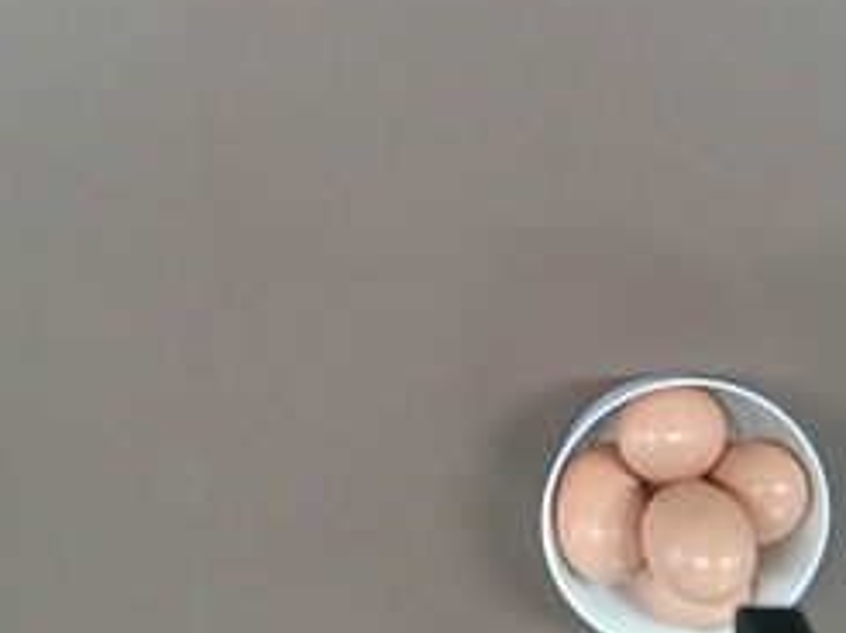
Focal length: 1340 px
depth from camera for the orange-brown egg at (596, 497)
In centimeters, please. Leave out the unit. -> 54.5
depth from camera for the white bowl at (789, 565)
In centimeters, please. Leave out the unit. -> 55.0
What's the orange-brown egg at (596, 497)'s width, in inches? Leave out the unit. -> 1.4
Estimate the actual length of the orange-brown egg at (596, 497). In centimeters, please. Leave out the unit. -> 5.5
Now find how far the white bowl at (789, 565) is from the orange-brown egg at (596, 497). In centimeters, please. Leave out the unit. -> 8.6
